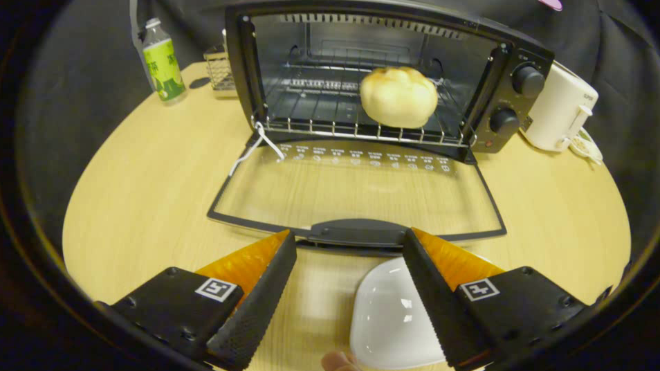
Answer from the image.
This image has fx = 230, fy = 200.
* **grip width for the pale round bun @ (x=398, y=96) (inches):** 3
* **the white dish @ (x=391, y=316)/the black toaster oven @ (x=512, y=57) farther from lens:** black toaster oven
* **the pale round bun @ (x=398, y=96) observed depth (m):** 0.18
